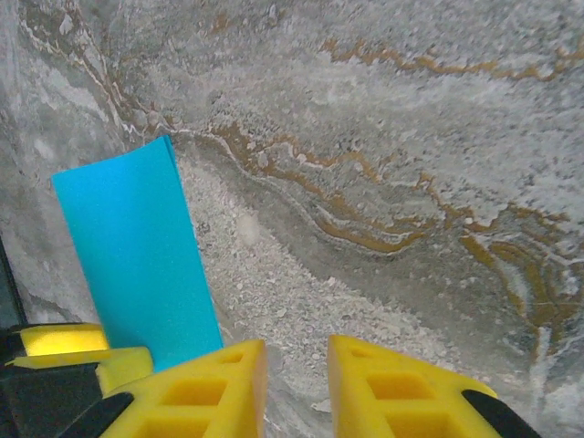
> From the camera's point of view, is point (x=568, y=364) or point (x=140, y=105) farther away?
point (x=140, y=105)
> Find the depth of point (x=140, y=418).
Approximately 6 cm.
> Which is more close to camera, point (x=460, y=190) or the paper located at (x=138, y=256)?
Point (x=460, y=190) is closest.
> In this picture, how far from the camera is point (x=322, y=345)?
It's 13 cm away.
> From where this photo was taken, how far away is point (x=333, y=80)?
Approximately 10 cm.
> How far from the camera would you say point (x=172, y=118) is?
Estimated at 15 cm.
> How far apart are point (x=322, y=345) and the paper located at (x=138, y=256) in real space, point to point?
About 12 cm.
